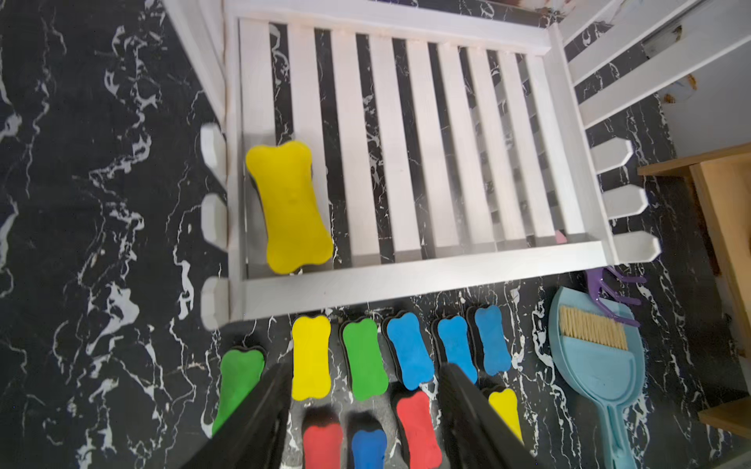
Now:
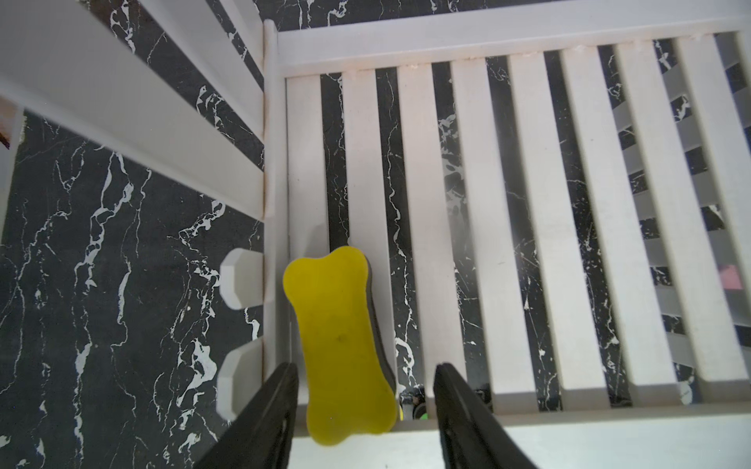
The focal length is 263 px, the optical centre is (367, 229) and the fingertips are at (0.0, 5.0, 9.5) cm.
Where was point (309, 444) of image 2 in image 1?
[268, 284]
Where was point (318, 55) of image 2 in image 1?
[268, 4]
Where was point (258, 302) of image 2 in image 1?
[223, 177]
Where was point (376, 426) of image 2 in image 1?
[319, 257]
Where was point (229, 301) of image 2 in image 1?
[208, 159]
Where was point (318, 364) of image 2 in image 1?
[275, 219]
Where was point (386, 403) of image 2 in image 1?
[325, 242]
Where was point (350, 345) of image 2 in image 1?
[298, 206]
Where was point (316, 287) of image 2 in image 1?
[273, 166]
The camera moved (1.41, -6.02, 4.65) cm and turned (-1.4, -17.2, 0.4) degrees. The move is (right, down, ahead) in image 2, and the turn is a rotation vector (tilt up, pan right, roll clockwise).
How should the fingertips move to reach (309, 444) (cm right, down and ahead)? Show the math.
In image 1: (268, 284)
Lens distortion: small
Without the rotation = (268, 284) rotated by (1.4, 17.2, -0.4) degrees = (352, 274)
Disparity in y = 274 - 444 = -170 px
Pixels from centre = 274 - 229 = 45 px
Depth = (focal length × move down - pixels from centre × move ahead) / disparity = (263 × (-6.02) - 45 × 4.65) / (-170) = (-1583.26 - 209.25) / (-170) = -1792.51 / (-170) = 10.5 cm
Right of the camera ≈ -2.3 cm
Down from the camera ≈ 8.1 cm
Offset = (right, down, depth) - fingertips = (-2.3, 8.1, 10.5) - (0.0, 5.0, 9.5) = (-2.3, 3.1, 1.0) cm
Between the fingers? no
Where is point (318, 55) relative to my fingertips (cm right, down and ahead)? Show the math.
In image 1: (268, 4)
Lens distortion: small, but non-square pixels can throw off triangulation
Estimated depth ≈ 14.2 cm
Right of the camera ≈ -2.7 cm
Down from the camera ≈ -8.8 cm
Offset = (right, down, depth) - fingertips = (-2.7, -8.8, 14.2) - (0.0, 5.0, 9.5) = (-2.7, -13.8, 4.7) cm
Between the fingers? no
